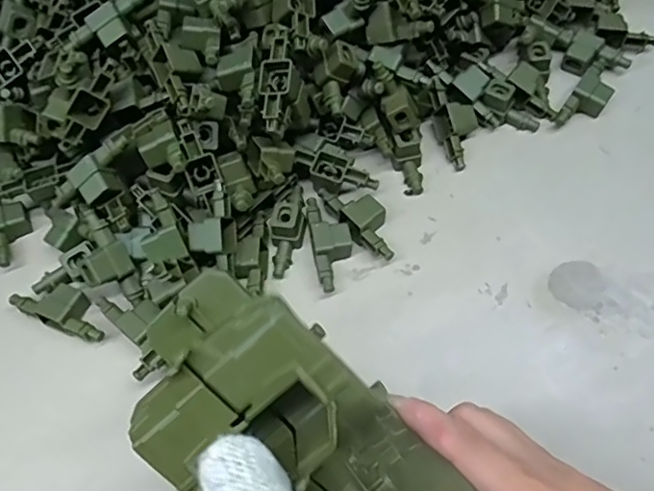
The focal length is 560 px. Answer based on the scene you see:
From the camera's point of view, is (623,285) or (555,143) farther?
(555,143)

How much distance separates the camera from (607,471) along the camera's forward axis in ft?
0.993

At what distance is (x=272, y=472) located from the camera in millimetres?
197

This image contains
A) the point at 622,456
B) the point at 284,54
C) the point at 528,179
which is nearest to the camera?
the point at 622,456

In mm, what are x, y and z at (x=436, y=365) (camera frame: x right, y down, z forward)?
(65, 72, 336)

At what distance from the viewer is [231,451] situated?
195 millimetres

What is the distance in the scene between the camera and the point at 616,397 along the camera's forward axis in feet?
1.038

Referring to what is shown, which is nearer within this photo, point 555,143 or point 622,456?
point 622,456

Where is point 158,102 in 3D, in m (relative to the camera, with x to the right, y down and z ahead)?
(-0.108, -0.091, 0.358)

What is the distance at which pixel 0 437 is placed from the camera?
0.326 m

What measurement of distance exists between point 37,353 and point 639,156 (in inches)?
16.57

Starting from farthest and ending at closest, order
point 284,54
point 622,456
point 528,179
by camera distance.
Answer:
point 528,179 → point 284,54 → point 622,456

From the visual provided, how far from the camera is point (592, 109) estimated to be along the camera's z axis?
40.2 cm

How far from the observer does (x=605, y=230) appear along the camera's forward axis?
360 mm

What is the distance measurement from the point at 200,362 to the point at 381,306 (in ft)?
0.563

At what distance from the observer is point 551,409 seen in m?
0.318

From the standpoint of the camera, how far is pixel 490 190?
38.9 cm

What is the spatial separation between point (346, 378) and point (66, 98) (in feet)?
0.892

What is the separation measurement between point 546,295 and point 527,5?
0.220 meters

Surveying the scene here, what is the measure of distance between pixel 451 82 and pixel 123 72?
0.226 m

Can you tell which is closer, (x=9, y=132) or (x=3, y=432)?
(x=3, y=432)

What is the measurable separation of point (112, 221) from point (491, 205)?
24.8cm

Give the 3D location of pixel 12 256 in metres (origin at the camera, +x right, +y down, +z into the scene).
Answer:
(-0.215, 0.008, 0.384)
